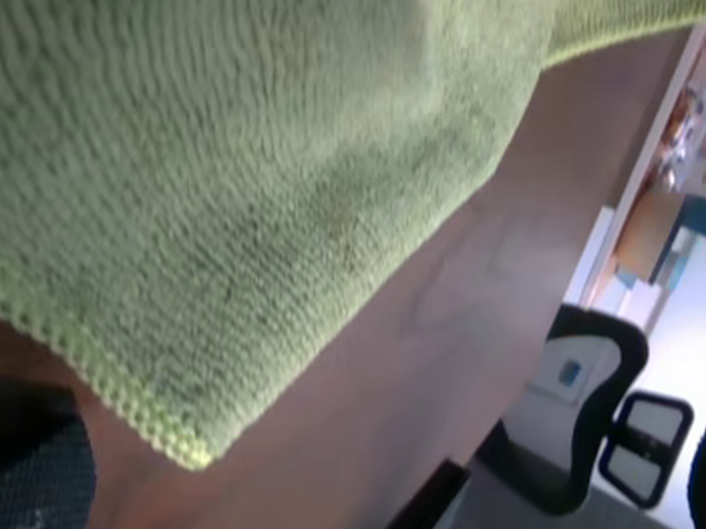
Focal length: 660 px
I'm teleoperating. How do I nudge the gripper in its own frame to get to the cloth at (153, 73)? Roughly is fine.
left: 3cm, then up: 5cm, then forward: 1cm
